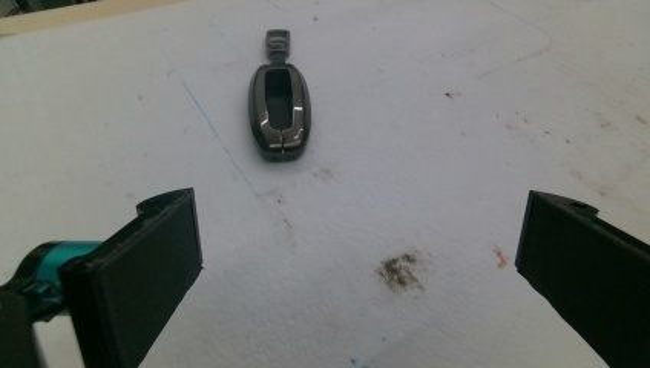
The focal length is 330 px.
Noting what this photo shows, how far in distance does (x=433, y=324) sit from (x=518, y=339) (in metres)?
0.04

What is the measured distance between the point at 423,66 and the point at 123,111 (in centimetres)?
23.6

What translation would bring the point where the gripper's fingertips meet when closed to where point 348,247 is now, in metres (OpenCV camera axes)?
(0.003, 0.026, 0.060)

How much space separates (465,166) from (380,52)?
137 mm

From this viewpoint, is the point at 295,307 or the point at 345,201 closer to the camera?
the point at 295,307

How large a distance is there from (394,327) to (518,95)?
0.21m

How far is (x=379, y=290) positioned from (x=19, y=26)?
42.0 cm

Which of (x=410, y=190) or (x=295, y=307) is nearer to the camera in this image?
(x=295, y=307)

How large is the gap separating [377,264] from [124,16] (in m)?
0.33

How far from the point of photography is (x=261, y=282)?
0.16 m

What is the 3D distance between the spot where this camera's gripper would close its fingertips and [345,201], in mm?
79

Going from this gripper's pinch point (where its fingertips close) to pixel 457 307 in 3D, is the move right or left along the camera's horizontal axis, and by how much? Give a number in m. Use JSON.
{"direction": "right", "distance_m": 0.053}

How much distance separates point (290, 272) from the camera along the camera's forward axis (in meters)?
0.16

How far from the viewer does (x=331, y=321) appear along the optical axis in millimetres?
151

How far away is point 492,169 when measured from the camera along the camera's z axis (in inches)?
8.37

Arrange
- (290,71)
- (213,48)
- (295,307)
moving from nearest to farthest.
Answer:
(295,307) < (290,71) < (213,48)

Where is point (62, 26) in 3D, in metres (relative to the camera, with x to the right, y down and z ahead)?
(-0.236, -0.141, 0.296)

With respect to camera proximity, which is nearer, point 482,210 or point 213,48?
point 482,210

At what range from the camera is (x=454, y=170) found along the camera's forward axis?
21.0cm

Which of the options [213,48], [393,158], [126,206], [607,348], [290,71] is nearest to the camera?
[607,348]

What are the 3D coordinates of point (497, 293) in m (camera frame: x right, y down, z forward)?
(0.085, 0.054, 0.162)

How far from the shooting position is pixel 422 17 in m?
0.34

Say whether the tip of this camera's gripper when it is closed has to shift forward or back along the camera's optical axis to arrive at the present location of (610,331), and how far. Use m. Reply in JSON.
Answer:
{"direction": "back", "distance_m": 0.044}

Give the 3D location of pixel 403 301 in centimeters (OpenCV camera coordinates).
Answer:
(3.7, 5.6, 15.8)

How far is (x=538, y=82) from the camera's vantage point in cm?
27.7

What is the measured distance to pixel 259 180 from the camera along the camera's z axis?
0.651 feet

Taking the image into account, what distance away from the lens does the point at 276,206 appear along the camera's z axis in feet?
0.62
